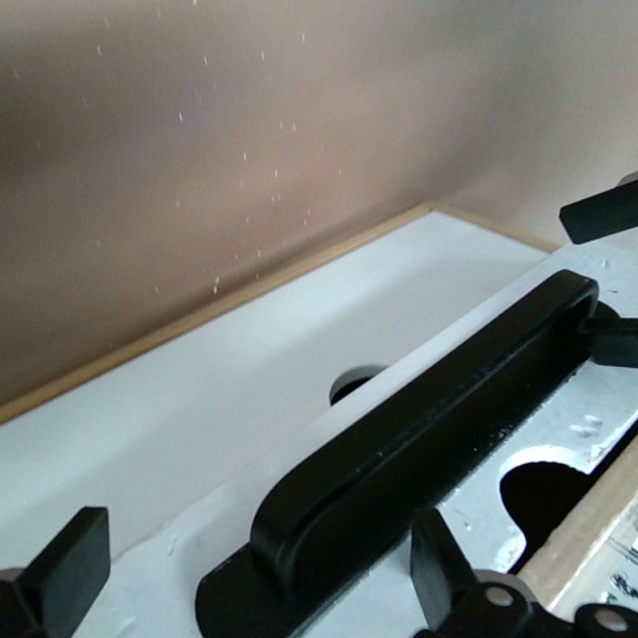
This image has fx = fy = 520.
Operator: How far forward along the gripper's pointing direction does the handle @ column 424, row 425 sit relative to the gripper's fingertips (cm)? Number only.
Robot: 2.6
Operator: Is the handle @ column 424, row 425 rightward of where the gripper currently is? (Y/N)
Robot: Y.
Operator: According to the camera on the gripper, do we move up or down to point at the handle @ column 424, row 425?
Robot: up
